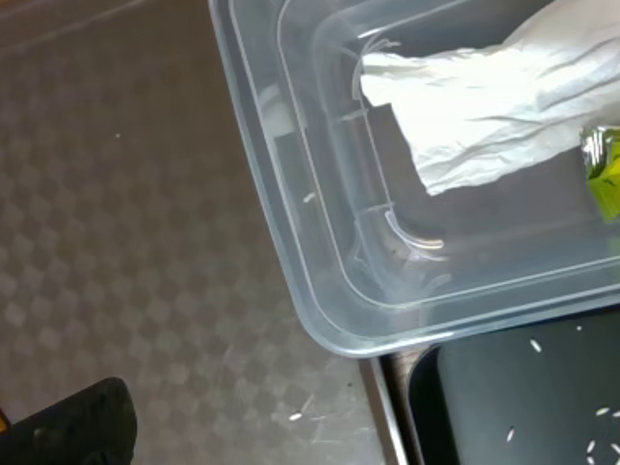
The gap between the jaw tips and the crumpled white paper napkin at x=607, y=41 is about 189 mm.
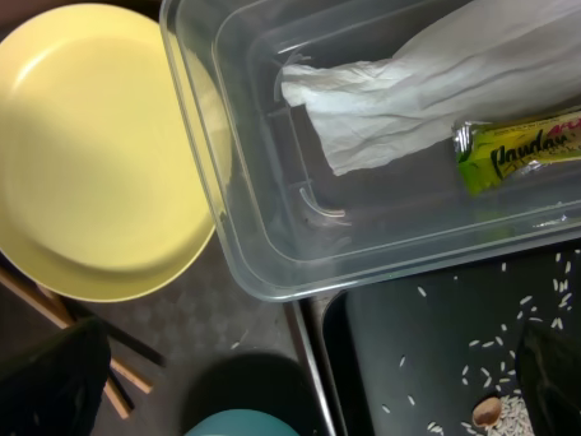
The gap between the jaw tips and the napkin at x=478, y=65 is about 186 mm.
